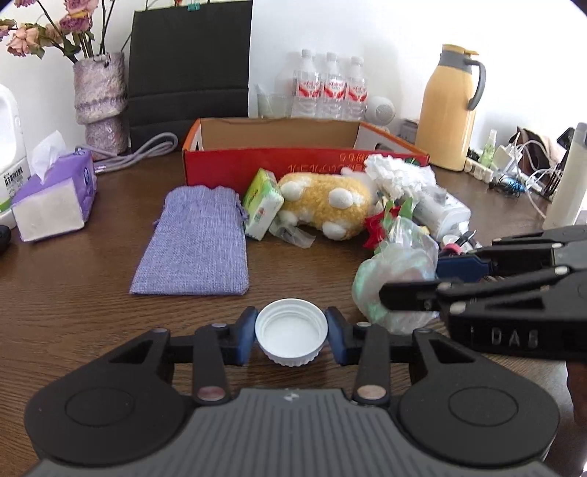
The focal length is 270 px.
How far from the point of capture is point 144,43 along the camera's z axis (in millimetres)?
366

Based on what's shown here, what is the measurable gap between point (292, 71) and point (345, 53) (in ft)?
0.487

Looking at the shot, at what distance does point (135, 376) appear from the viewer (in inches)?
2.34

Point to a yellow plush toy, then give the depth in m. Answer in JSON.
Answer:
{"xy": [327, 206], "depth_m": 0.248}

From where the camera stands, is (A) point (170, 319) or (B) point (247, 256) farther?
(B) point (247, 256)

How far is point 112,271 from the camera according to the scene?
0.683 ft

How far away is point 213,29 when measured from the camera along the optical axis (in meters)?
0.388

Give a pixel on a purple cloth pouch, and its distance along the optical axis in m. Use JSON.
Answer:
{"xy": [198, 242], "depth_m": 0.228}

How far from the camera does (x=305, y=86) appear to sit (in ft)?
1.789

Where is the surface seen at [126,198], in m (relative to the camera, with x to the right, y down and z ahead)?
(-0.228, -0.065, 0.323)

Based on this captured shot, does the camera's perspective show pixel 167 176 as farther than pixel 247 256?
Yes

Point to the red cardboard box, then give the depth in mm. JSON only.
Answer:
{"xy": [257, 161], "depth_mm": 300}

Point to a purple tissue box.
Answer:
[55, 198]

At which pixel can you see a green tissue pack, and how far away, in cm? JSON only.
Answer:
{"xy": [262, 207], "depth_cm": 24.3}

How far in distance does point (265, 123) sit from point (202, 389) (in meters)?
0.497

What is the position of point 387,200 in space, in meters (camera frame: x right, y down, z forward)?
(0.098, -0.047, 0.268)

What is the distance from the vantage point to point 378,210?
256 millimetres

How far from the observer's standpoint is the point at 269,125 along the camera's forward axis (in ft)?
1.587

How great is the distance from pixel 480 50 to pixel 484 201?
64.7 cm

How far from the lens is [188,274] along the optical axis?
0.202 m

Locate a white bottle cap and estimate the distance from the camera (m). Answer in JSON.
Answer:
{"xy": [291, 338], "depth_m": 0.133}

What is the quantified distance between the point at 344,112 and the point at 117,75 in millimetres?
533

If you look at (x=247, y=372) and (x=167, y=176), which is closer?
(x=247, y=372)
